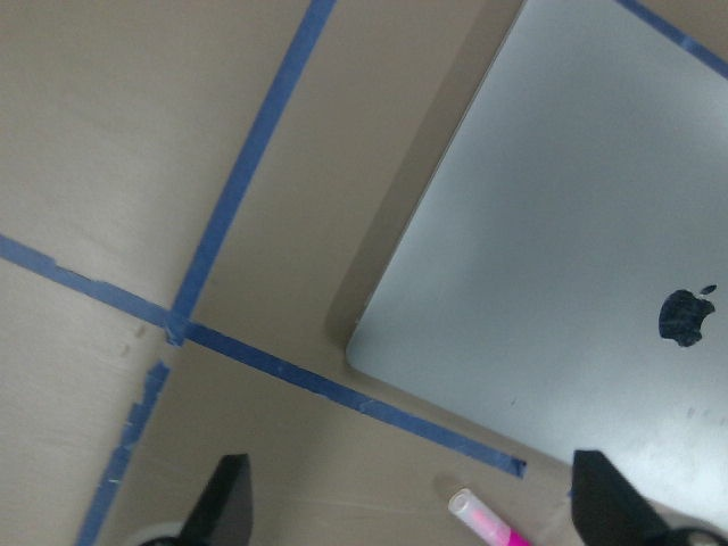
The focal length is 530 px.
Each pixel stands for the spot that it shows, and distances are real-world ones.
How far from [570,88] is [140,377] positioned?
0.843 ft

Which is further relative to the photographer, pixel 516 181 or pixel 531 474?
pixel 531 474

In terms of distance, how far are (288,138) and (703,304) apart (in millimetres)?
236

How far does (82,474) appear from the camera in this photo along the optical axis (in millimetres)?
274

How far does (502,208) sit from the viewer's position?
264 millimetres

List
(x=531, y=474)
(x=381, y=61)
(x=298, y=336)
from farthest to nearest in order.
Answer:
(x=531, y=474), (x=298, y=336), (x=381, y=61)

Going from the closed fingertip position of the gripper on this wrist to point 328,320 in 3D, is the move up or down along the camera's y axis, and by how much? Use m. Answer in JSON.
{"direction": "up", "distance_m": 0.034}

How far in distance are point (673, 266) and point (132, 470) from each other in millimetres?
304

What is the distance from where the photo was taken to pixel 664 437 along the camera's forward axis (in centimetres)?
29.9

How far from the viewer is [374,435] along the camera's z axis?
0.944 ft

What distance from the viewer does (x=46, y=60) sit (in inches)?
9.28

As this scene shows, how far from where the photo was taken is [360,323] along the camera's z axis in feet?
0.879

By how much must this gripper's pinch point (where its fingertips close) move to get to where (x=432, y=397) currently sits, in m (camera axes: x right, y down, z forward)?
(0.022, 0.007, 0.118)

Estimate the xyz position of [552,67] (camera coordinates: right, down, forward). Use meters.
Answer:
(0.089, -0.100, 0.253)

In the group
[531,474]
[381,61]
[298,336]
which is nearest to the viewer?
[381,61]

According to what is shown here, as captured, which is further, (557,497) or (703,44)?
(557,497)

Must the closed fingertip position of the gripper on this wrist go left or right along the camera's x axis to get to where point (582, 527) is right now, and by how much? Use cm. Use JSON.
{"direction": "right", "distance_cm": 4.4}

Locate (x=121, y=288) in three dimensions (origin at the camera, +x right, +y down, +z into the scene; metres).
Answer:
(-0.120, 0.006, 0.258)

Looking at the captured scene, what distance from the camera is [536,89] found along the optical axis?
0.835 ft

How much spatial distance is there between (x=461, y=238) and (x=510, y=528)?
17.5cm

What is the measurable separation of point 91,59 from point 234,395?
17.3cm

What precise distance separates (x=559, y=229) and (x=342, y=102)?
12.5cm

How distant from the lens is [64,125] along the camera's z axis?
0.242 metres

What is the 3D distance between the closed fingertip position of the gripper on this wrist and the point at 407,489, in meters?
0.150

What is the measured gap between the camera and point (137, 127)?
9.66 inches

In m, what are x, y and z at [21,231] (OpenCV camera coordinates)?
(-0.163, -0.021, 0.249)
